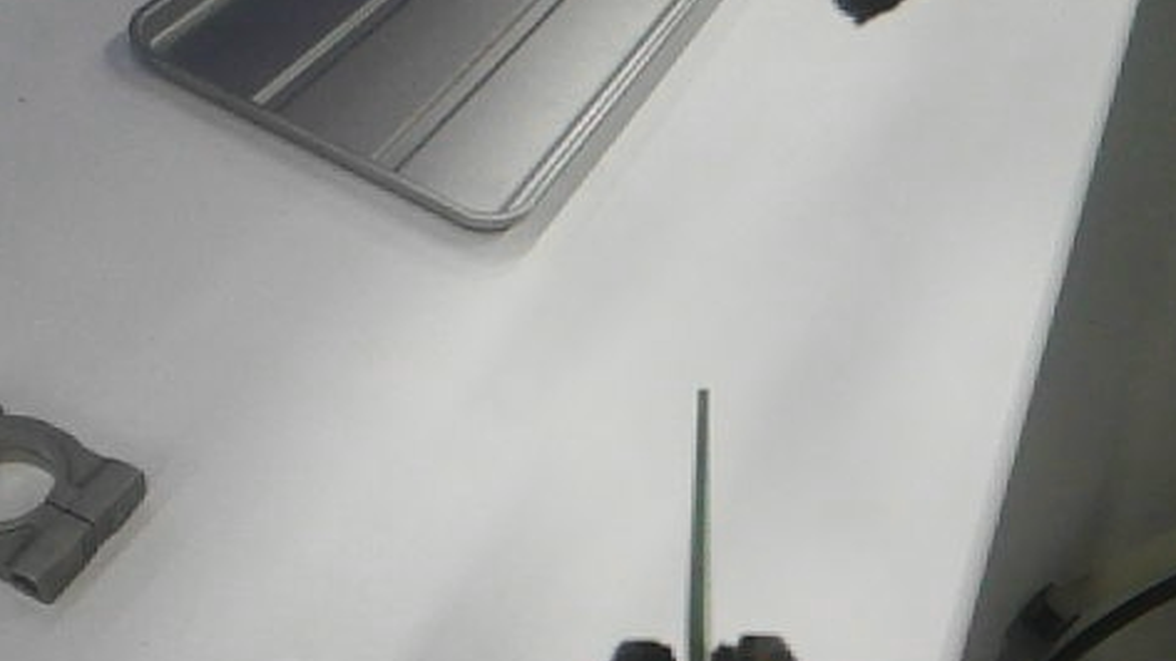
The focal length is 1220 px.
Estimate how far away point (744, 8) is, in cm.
52.5
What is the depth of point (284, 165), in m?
0.400
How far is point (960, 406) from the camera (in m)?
0.416
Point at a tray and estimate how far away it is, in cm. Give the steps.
Position in the image: (451, 50)
Edges: (152, 65), (660, 65)
Size in pixels = 660 - 152 = 508 px
Physical size: about 18.4 cm
Distance from the camera = focal length * physical size / size in pixels = 1220 * 18.4 / 508 = 44.2 cm
